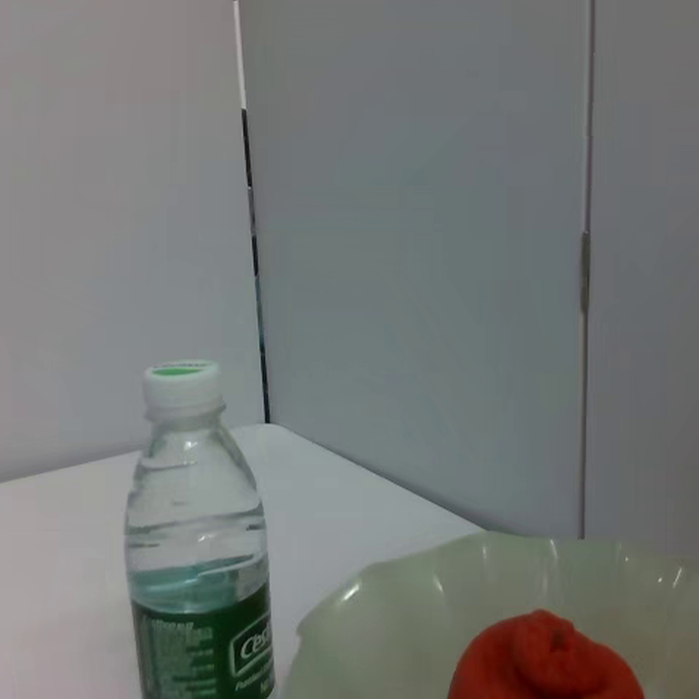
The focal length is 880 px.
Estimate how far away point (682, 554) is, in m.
0.489
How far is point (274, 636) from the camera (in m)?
0.494
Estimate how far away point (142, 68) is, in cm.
75.2
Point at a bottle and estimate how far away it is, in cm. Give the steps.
Pixel: (197, 526)
Edge pixels: (125, 535), (264, 527)
Size in the image = √((264 − 125)² + (535 − 527)²) = 139 px
True size ≈ 5.8 cm
Distance = focal length × true size / size in the image = 880 × 5.8 / 139 = 36.7 cm
